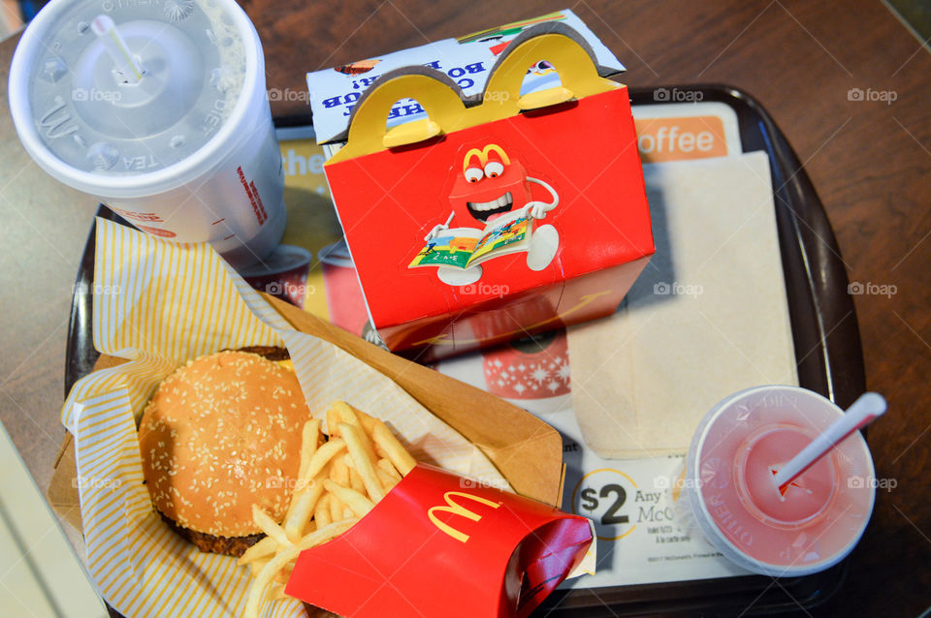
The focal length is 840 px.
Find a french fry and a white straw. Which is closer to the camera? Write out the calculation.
French fry: pixel (362, 459), depth ≈ 41.5 cm
White straw: pixel (833, 436), depth ≈ 35.7 cm
Compare the depths: 35.7 < 41.5
Closer to the camera: white straw
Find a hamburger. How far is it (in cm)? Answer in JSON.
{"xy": [224, 446], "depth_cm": 44.6}
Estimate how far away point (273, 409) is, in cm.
45.8
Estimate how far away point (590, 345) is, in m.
0.511
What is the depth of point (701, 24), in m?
0.582
